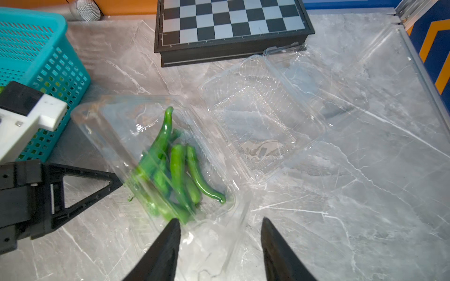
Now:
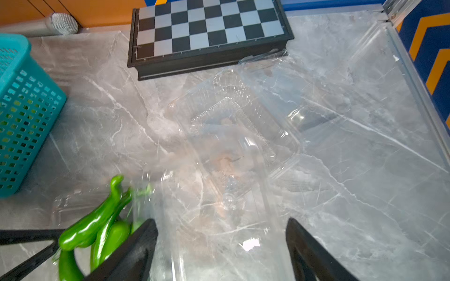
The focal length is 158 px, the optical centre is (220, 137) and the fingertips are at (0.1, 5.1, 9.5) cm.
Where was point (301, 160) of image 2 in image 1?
[320, 147]
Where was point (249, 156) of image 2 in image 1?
[271, 141]
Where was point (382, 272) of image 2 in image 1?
[398, 251]
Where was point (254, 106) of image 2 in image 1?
[276, 95]
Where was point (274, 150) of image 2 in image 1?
[294, 137]
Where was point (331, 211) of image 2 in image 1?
[349, 194]
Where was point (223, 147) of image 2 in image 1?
[245, 132]
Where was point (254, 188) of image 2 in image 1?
[276, 170]
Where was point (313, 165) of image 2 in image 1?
[332, 151]
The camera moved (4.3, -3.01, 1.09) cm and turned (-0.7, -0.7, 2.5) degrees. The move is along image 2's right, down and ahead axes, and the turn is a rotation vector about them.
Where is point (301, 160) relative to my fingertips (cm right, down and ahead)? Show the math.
Same point in image 1: (320, 147)
Lens distortion: small
Corrected for the turn = (320, 147) rotated by (0.7, 0.7, -2.5) degrees = (323, 141)
Parallax in x = 323 - 301 = 22 px
Pixels from centre = 323 - 220 = 103 px
Depth = (focal length · move right - pixels from centre · move ahead) / parallax = (158 · 4.3 - 103 · 1.09) / 22 = (679.4 - 112.27) / 22 = 567.13 / 22 = 25.8 cm
Right of the camera ≈ 13.3 cm
Down from the camera ≈ 3.6 cm
From the fingertips = (right, down, depth) - fingertips = (13.3, 3.6, 25.8) - (0.1, 5.1, 9.5) = (13.2, -1.5, 16.3) cm
Between the fingers? no
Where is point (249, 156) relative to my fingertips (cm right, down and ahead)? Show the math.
Same point in image 1: (271, 141)
Lens distortion: small
Corrected for the turn = (271, 141) rotated by (0.7, 0.7, -2.5) degrees = (273, 137)
Parallax in x = 273 - 249 = 24 px
Pixels from centre = 273 - 220 = 53 px
Depth = (focal length · move right - pixels from centre · move ahead) / parallax = (158 · 4.3 - 53 · 1.09) / 24 = (679.4 - 57.77) / 24 = 621.63 / 24 = 25.9 cm
Right of the camera ≈ 4.8 cm
Down from the camera ≈ 2.9 cm
From the fingertips = (right, down, depth) - fingertips = (4.8, 2.9, 25.9) - (0.1, 5.1, 9.5) = (4.7, -2.2, 16.4) cm
Between the fingers? no
